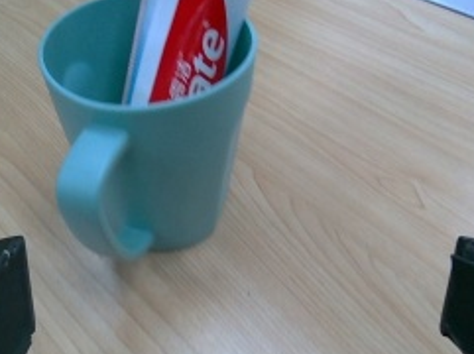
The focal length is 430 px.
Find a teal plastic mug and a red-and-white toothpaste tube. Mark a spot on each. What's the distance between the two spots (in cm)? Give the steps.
Teal plastic mug: at (162, 138), depth: about 15.2 cm
Red-and-white toothpaste tube: at (185, 44), depth: about 16.6 cm
Offset in the image plane: about 4.1 cm
Depth offset = 16.6 - 15.2 = 1.4 cm
Total distance = sqrt(offset in the image plane^2 + depth offset^2) = sqrt(4.1^2 + 1.4^2) = 4.3 cm
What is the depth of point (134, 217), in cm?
19.6
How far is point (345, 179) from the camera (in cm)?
25.4
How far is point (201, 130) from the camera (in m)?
0.157
